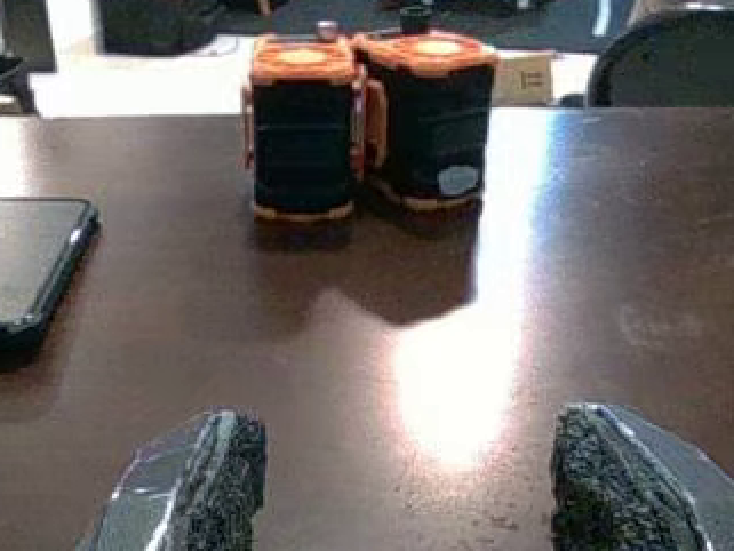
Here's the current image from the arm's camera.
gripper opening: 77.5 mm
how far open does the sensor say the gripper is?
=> 77.5 mm
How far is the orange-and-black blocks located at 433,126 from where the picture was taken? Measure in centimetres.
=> 52.4cm
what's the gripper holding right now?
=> nothing, it's empty
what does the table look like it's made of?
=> it looks like dark wood with a shiny finish.
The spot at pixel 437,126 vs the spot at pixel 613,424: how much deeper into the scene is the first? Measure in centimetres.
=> 42.4cm
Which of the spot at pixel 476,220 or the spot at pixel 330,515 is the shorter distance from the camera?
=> the spot at pixel 330,515
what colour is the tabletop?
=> dark brown
